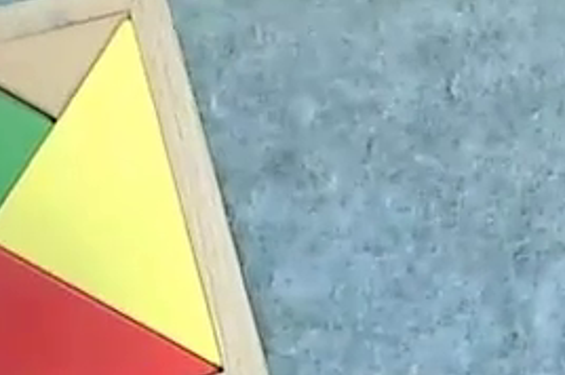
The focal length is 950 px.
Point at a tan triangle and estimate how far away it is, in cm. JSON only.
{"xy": [49, 62], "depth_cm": 25.0}
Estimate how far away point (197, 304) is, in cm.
24.0
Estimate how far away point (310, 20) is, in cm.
26.5
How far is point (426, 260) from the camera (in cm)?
25.3
